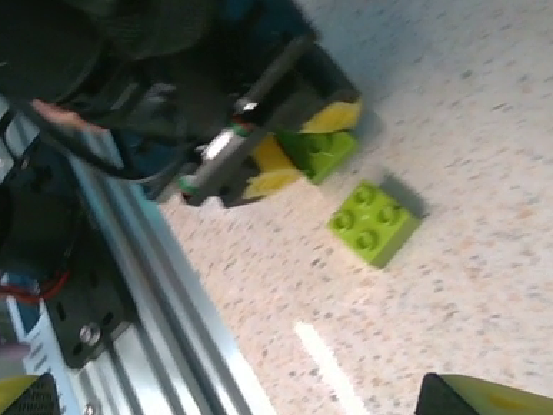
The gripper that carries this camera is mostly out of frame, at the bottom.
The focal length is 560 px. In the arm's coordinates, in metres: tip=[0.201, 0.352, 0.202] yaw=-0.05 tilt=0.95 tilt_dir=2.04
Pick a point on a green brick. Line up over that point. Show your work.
Green brick: pixel (372, 223)
Where the gripper would land: (489, 387)
Offset right in the picture ≈ -0.038 m
Offset up in the picture ≈ 0.076 m
Picture right, in the arm's axes = (cos(yaw), sin(yaw)) = (cos(-0.05), sin(-0.05)) = (0.999, -0.050)
Picture up, in the arm's axes = (-sin(yaw), cos(yaw)) = (0.050, 0.999)
Move = offset right × picture right + offset up × picture up = -0.038 × (0.999, -0.050) + 0.076 × (0.050, 0.999) = (-0.034, 0.078) m
New position = tip + move = (0.201, 0.352) + (-0.034, 0.078) = (0.167, 0.430) m
Distance to move = √((-0.034)² + 0.078²) = 0.085 m
Lined up before the move (within 0.02 m)? 0.085 ≥ 0.02, so no
